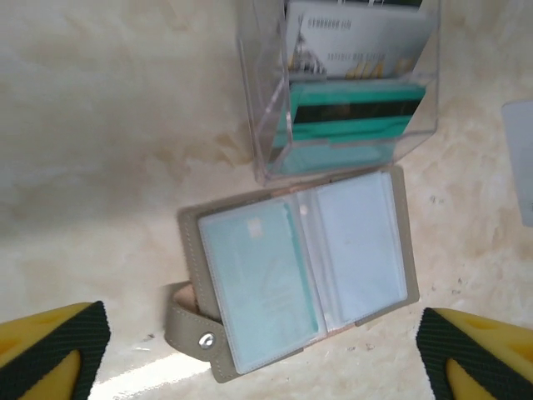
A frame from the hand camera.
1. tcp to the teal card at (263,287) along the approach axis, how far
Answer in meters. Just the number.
0.085
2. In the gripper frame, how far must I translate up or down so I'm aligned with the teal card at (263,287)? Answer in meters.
down 0.060
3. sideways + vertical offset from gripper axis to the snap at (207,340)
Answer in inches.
left 1.2, down 3.0
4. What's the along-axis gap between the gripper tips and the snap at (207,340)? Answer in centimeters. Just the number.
6.0
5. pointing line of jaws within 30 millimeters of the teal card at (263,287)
no
